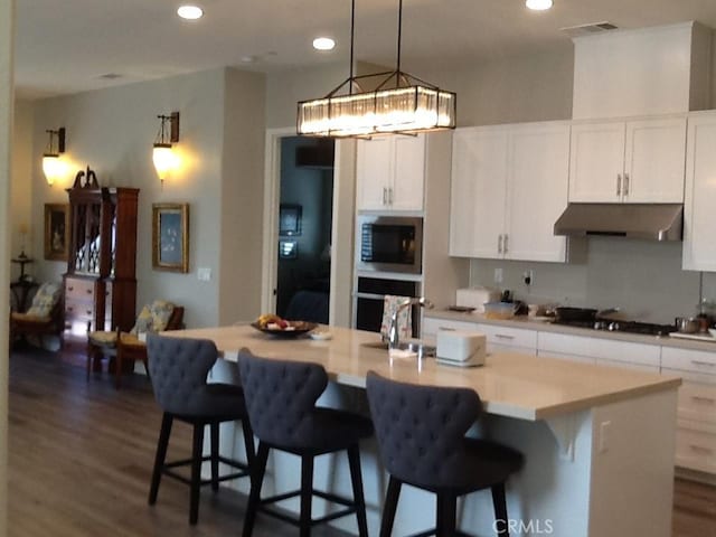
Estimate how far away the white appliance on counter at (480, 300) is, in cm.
654.7
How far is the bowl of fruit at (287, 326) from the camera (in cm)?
455.9
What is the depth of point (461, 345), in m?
3.72
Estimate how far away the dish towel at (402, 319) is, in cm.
418.0
